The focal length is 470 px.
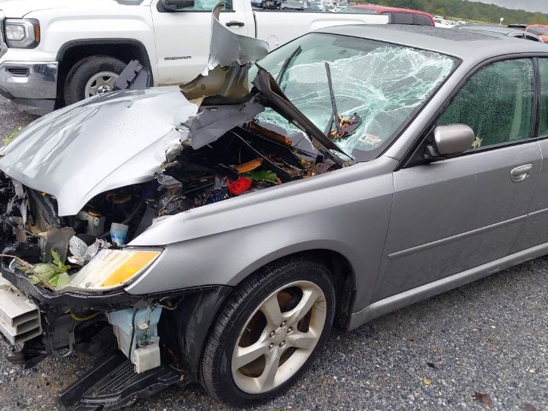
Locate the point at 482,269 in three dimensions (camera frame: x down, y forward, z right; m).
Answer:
(0.41, 3.07, 1.35)

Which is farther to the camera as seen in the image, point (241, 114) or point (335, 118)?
point (335, 118)

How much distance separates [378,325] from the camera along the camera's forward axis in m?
3.01

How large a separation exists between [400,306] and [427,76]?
1327mm

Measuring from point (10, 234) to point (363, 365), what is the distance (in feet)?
6.76

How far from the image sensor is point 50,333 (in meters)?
1.96

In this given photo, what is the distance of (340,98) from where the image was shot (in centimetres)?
283

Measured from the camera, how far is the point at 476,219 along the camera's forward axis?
277 centimetres

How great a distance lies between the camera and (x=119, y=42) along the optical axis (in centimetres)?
562

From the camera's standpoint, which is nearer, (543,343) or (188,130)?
(188,130)

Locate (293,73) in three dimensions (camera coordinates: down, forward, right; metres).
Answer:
(-0.91, 3.21, 0.13)

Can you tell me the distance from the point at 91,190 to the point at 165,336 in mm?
743

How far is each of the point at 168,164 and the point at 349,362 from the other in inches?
58.8

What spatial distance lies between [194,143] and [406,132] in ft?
3.64

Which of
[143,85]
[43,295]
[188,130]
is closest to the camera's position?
[43,295]

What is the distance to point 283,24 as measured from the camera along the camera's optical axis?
6.93 m

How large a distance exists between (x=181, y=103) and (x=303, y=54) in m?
1.00

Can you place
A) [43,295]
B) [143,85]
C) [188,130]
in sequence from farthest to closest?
[143,85] → [188,130] → [43,295]

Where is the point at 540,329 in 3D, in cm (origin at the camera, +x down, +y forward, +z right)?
(82, 315, 177)

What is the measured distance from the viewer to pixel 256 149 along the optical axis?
8.31ft

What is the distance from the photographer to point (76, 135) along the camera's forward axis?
2579mm

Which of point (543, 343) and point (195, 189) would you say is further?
point (543, 343)

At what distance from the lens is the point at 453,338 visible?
297cm
